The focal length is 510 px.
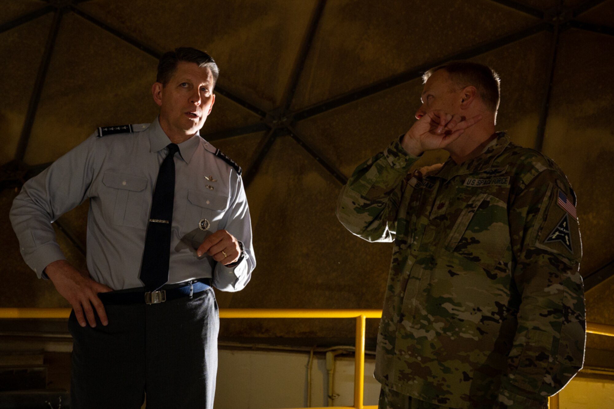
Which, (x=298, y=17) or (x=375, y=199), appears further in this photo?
(x=298, y=17)

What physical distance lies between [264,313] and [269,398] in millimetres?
2700

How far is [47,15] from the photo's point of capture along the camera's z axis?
540 centimetres

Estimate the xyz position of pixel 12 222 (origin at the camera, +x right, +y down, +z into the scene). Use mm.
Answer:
(-1289, 77, 2250)

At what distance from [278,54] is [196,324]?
3.83 metres

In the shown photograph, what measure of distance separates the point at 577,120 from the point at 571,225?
375cm

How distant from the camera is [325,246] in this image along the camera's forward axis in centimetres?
547

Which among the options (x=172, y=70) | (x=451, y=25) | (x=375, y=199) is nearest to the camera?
(x=375, y=199)

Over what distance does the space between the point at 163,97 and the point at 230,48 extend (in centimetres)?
317

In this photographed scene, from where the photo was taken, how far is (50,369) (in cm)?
577

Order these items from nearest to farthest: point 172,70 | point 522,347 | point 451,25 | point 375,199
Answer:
point 522,347 < point 375,199 < point 172,70 < point 451,25

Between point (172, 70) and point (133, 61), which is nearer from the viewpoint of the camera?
point (172, 70)

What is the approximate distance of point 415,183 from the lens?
2199mm

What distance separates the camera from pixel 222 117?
18.1ft

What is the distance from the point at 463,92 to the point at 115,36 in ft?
14.8

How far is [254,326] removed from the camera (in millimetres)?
5695

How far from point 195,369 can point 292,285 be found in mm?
3321

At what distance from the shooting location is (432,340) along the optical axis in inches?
71.7

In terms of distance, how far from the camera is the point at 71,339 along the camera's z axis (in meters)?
5.79

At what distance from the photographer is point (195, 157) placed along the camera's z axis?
8.36 ft

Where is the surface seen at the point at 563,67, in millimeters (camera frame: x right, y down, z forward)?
(2460, -1312, 4934)

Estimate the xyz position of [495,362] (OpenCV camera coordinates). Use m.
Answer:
(0.64, 0.54, 1.74)
